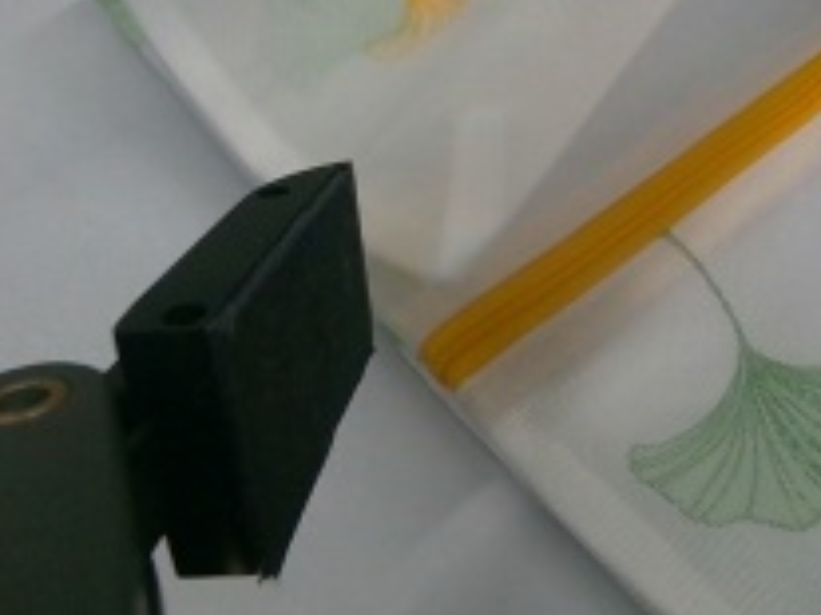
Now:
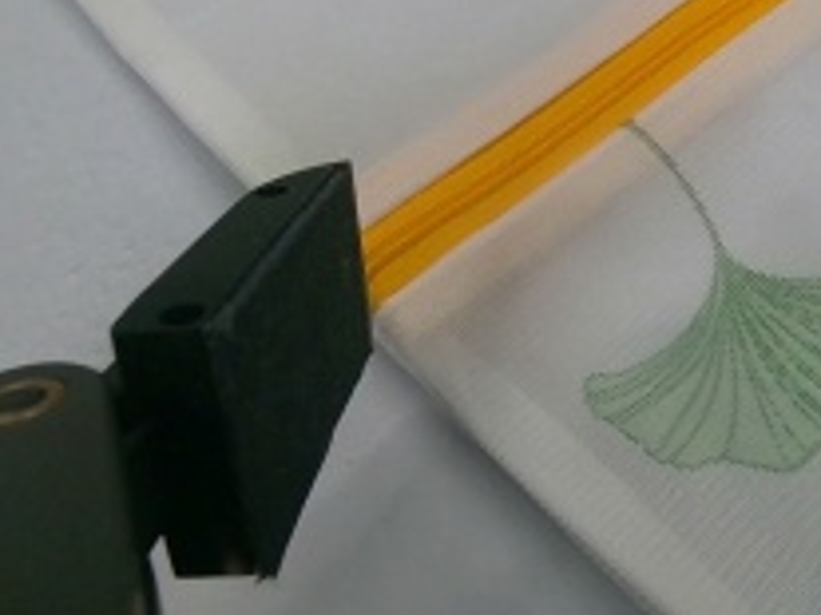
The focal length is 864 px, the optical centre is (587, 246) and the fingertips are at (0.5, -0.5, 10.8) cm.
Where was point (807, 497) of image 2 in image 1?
[817, 552]
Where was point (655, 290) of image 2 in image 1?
[689, 375]
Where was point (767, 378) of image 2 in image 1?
[783, 451]
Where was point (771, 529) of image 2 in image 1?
[786, 578]
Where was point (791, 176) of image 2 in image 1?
[803, 280]
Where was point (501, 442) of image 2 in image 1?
[559, 501]
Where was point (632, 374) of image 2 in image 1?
[669, 446]
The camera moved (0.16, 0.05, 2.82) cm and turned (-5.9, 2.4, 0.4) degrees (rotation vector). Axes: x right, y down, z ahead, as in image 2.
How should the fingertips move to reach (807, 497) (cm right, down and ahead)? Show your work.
Same point in image 1: (817, 552)
Lens distortion: small
Without the rotation = (817, 552) rotated by (5.9, -2.4, -0.4) degrees = (774, 451)
Shift in y = 451 - 497 = -46 px
Pixels from centre = 451 - 246 = 205 px
Depth = (focal length · move down - pixels from centre · move ahead) / shift = (864 · 0.05 - 205 · 2.82) / (-46) = (43.2 - 578.1) / (-46) = -534.9 / (-46) = 11.6 cm
Right of the camera = (x - centre x) · depth / focal length = (807 - 587) · 11.6 / 864 = 3.0 cm
Down from the camera = (y - centre y) · depth / focal length = (497 - 246) · 11.6 / 864 = 3.4 cm
Offset = (right, down, depth) - fingertips = (3.0, 3.4, 11.6) - (0.5, -0.5, 10.8) = (2.5, 3.9, 0.8) cm
Would closing now pinch that exact spot? no
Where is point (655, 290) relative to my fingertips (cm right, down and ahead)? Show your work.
Same point in image 1: (689, 375)
Lens distortion: small
Without the rotation = (689, 375) rotated by (5.9, -2.4, -0.4) degrees = (652, 284)
Shift in y = 284 - 290 = -6 px, too small to triangulate
Depth by eye ≈ 13.5 cm
Right of the camera = (x - centre x) · depth / focal length = (655 - 587) · 13.5 / 864 = 1.1 cm
Down from the camera = (y - centre y) · depth / focal length = (290 - 246) · 13.5 / 864 = 0.7 cm
Offset = (right, down, depth) - fingertips = (1.1, 0.7, 13.5) - (0.5, -0.5, 10.8) = (0.6, 1.2, 2.7) cm
Would closing now pinch that exact spot? no
